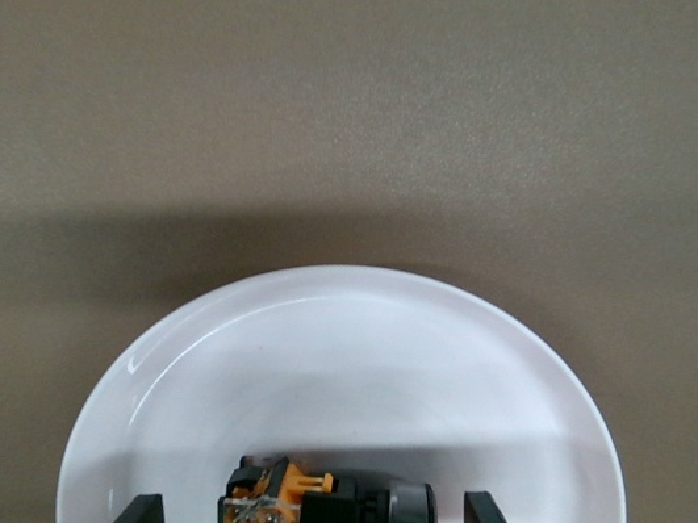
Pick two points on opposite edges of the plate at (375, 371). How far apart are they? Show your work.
Real size ≈ 17.2 cm
Edges: (59, 481), (597, 411)
Apparent size = √((597 - 59)² + (481 - 411)²) = 543 px
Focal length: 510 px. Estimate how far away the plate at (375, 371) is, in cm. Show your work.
Distance from the camera = focal length × real size / apparent size = 510 × 17.2 / 543 = 16.2 cm
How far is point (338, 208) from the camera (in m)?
0.158
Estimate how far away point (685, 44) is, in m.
0.148
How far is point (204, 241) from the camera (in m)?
0.161
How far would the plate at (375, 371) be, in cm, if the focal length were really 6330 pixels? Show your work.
Distance from the camera = focal length × real size / apparent size = 6330 × 17.2 / 543 = 200.5 cm
